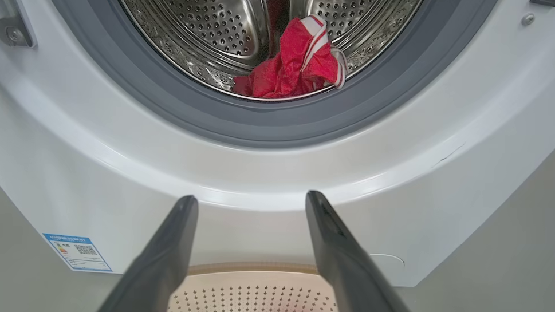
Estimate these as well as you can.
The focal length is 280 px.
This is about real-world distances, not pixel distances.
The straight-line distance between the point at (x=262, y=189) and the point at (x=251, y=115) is 90 mm.
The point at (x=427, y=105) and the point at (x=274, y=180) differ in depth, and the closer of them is the point at (x=427, y=105).
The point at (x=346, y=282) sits 70 mm from the camera.
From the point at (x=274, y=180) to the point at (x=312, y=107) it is 90 mm.
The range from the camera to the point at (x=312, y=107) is 294 mm.
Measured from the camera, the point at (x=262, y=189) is 323 mm away.
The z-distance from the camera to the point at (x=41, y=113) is 231 mm.
